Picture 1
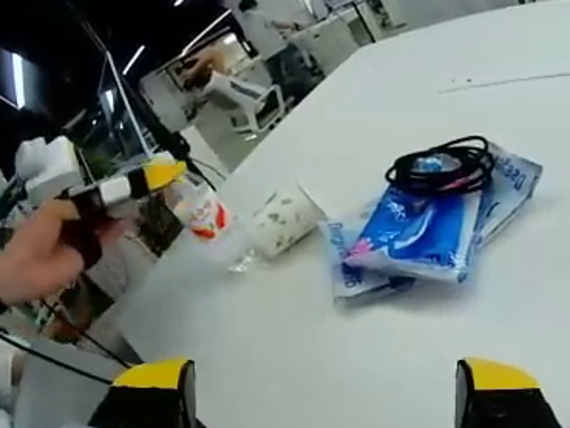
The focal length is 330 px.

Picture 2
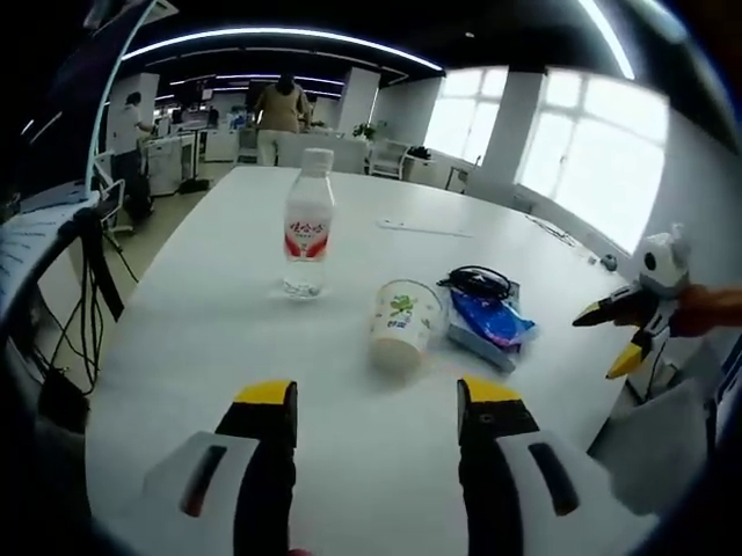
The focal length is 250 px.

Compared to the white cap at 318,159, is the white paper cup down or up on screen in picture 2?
down
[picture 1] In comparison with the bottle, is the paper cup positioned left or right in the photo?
right
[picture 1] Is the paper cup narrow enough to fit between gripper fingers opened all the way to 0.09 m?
Yes.
